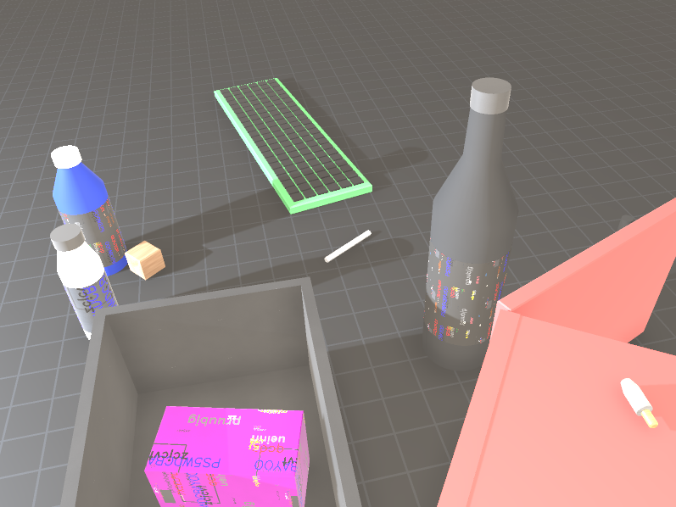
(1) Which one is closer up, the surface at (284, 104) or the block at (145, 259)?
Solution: The block at (145, 259)
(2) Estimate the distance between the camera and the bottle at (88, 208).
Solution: 70.2 centimetres
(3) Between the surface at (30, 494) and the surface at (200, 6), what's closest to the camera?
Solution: The surface at (30, 494)
